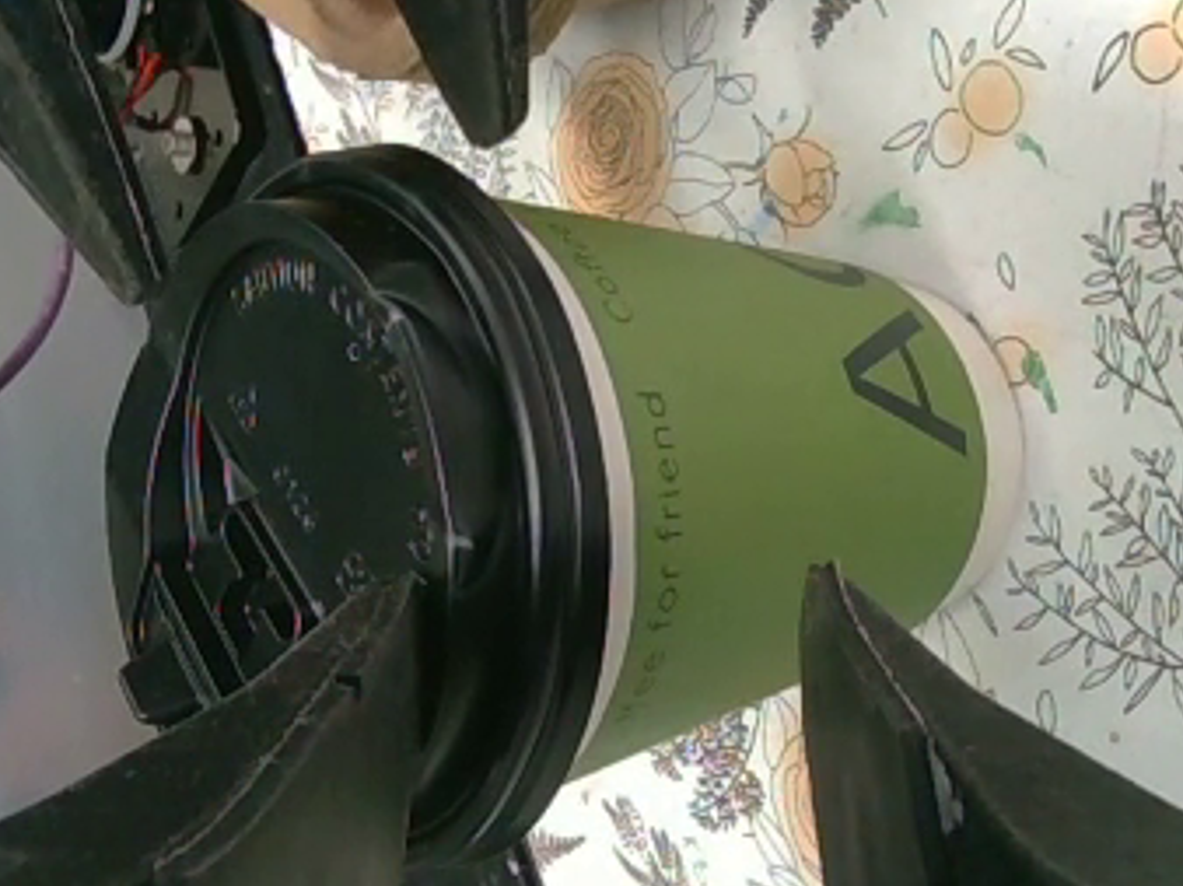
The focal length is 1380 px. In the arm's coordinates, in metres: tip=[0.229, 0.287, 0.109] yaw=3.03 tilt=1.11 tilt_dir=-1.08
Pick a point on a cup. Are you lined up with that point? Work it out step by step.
Cup: at (596, 425)
Going straight down, the gripper lands at: (618, 608)
Offset right in the image ≈ -0.002 m
Offset up in the image ≈ 0.020 m
Image right, in the arm's axes = (cos(yaw), sin(yaw)) = (cos(3.03), sin(3.03)) = (-0.994, 0.111)
Image up, in the arm's axes = (-sin(yaw), cos(yaw)) = (-0.111, -0.994)
Move = offset right * image right + offset up * image up = -0.002 * (-0.994, 0.111) + 0.020 * (-0.111, -0.994) = (0.000, -0.020) m
Target = tip + move = (0.229, 0.287) + (0.000, -0.020) = (0.229, 0.267) m
Distance to move = sqrt(0.000^2 + (-0.020)^2) = 0.02000 m
Lined up (within 0.02 m)? 0.02000 >= 0.02, so no
